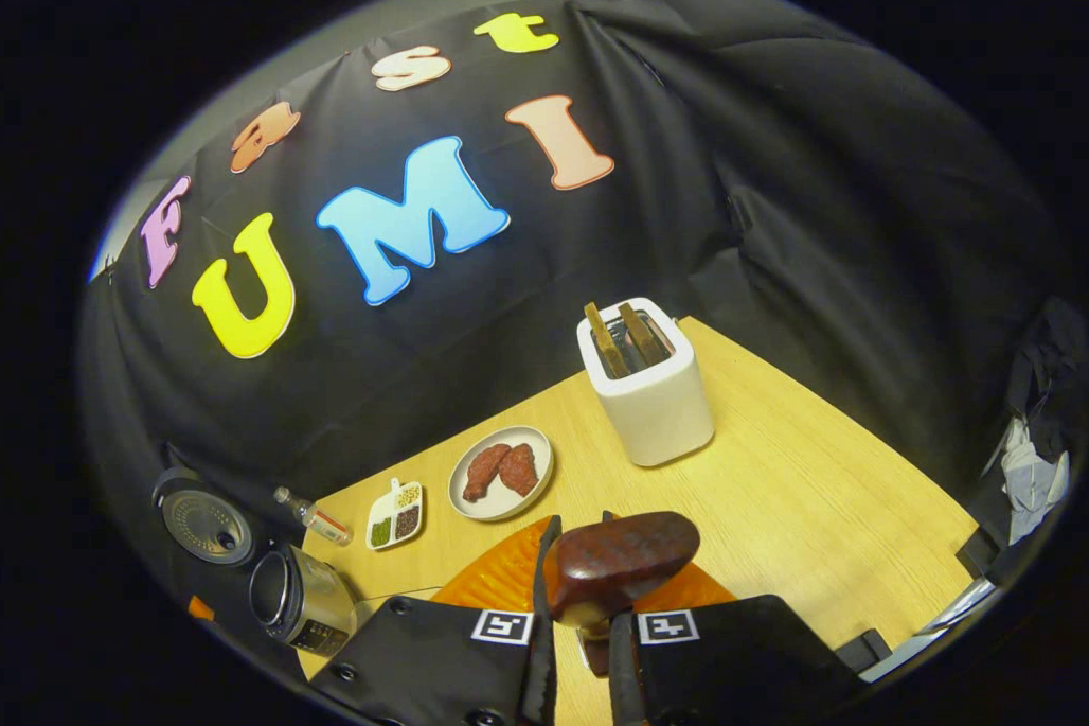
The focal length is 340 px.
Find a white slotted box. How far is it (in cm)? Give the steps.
Location: (647, 397)
Edge pixels: (597, 395), (696, 360)
Apparent size = √((696 − 597)² + (395 − 360)²) = 105 px
Real size ≈ 11.5 cm
Distance from the camera = focal length × real size ÷ apparent size = 340 × 11.5 ÷ 105 = 37.2 cm
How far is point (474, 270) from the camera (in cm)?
67.2
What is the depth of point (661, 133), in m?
0.620
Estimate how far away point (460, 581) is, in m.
0.086
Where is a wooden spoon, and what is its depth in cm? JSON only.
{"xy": [622, 556], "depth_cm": 6.6}
